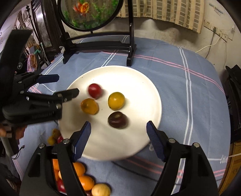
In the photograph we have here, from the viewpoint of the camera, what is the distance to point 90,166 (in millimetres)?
158

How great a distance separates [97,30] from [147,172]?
1311 millimetres

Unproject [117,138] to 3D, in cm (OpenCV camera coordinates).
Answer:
(-0.3, 8.6, 18.5)

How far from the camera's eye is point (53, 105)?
0.092m

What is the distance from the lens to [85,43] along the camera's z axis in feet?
1.210

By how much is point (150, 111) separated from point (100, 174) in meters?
0.179

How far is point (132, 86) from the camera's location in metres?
0.251

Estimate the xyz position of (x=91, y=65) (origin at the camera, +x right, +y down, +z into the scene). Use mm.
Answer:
(-109, -132, 341)

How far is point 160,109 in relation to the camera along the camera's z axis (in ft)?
0.595

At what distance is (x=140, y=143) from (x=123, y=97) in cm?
10.3

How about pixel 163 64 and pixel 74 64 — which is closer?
pixel 163 64

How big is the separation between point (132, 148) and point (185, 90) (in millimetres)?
220

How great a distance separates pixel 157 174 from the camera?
0.133 meters

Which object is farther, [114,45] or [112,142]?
[114,45]

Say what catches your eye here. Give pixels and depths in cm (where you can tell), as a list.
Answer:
- thin cable [137,174]
- orange fruit [89,106]: 20.3 cm
- dark purple fruit [118,120]: 18.6 cm
- yellow fruit [116,100]: 20.1 cm
- blurred red fruit [94,90]: 21.9 cm
- white plate [120,75]: 27.1 cm

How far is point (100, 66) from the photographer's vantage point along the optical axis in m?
0.339

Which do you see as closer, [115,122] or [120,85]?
[115,122]

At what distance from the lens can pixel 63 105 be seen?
221 mm
